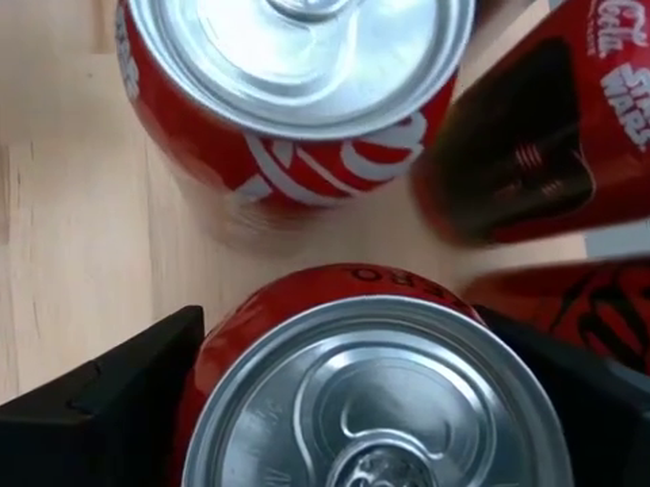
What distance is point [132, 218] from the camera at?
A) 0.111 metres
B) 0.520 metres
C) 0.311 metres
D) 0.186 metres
C
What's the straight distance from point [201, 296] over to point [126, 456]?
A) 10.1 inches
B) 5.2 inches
A
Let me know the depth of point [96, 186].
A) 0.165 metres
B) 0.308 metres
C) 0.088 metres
B
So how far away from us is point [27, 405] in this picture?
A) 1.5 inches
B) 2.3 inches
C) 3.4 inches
B
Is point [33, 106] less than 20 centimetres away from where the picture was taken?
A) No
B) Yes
A
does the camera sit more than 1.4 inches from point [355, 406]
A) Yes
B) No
A
